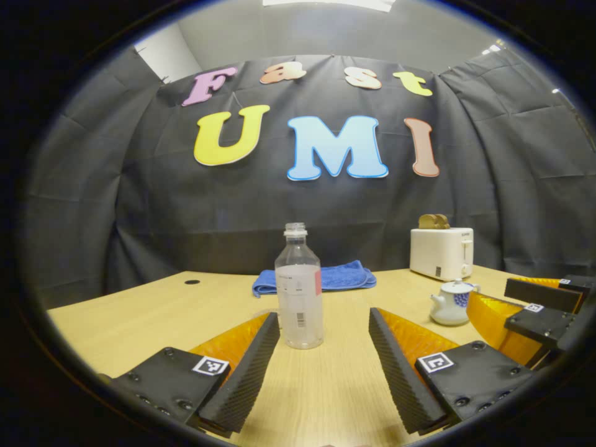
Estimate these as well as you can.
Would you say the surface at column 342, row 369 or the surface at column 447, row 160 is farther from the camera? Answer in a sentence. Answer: The surface at column 447, row 160 is deeper.
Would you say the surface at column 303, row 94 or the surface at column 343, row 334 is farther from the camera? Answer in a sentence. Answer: The surface at column 303, row 94 is deeper.
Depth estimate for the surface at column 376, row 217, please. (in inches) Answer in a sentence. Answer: I'd say 26.5 inches.
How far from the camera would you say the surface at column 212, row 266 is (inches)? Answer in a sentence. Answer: The surface at column 212, row 266 sits about 29.0 inches away.
